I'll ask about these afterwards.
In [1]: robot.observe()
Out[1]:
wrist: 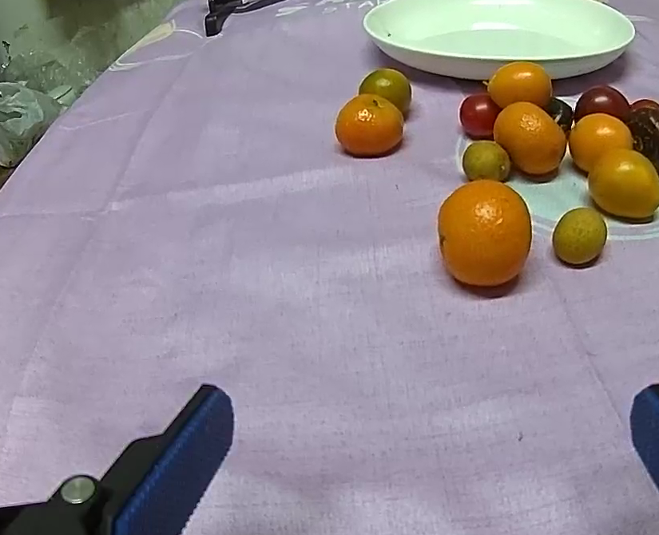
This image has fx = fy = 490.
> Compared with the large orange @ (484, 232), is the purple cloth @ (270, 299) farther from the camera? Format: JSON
{"estimate": true}
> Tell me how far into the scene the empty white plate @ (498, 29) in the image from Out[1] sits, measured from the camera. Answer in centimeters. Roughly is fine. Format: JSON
{"estimate_cm": 44}
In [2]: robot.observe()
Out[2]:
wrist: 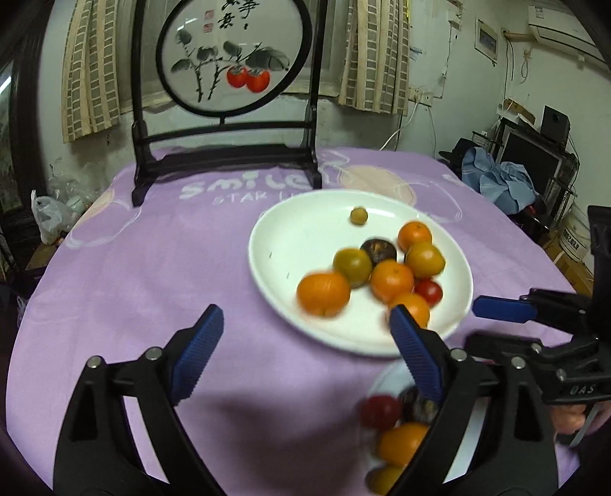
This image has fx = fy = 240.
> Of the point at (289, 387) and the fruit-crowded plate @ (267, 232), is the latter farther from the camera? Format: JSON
{"estimate": true}
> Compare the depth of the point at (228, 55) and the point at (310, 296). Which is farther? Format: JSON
{"estimate": "point at (228, 55)"}
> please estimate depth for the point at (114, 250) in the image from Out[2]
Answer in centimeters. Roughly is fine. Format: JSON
{"estimate_cm": 24}
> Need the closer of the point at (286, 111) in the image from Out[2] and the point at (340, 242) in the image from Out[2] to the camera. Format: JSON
{"estimate": "point at (340, 242) in the image from Out[2]"}
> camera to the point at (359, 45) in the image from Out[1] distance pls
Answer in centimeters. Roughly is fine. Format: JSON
{"estimate_cm": 46}
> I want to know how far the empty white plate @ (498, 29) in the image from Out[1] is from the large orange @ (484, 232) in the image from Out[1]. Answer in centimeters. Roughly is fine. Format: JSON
{"estimate_cm": 36}
